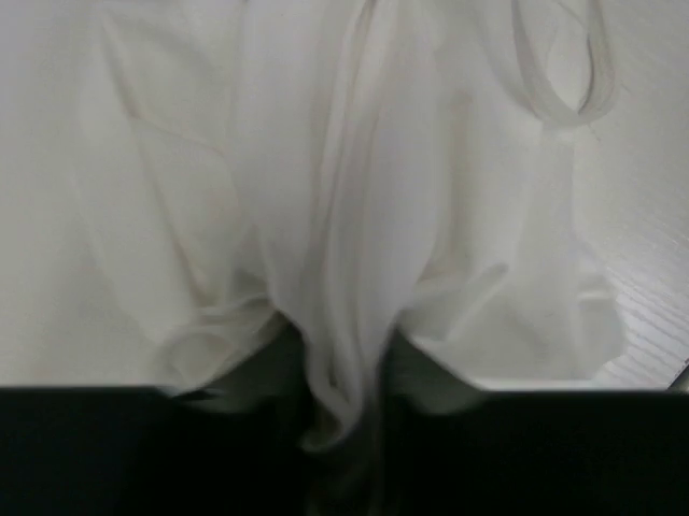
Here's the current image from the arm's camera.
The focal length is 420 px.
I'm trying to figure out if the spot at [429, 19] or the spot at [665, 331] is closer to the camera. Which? The spot at [429, 19] is closer.
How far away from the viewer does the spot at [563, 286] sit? Around 5.6 inches.
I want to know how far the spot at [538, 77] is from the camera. Around 5.2 inches.
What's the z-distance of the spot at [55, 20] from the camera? Looks like 5.2 inches.
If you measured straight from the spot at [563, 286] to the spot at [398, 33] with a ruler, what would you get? Around 3.8 inches.
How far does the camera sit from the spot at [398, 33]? Somewhere near 5.0 inches.
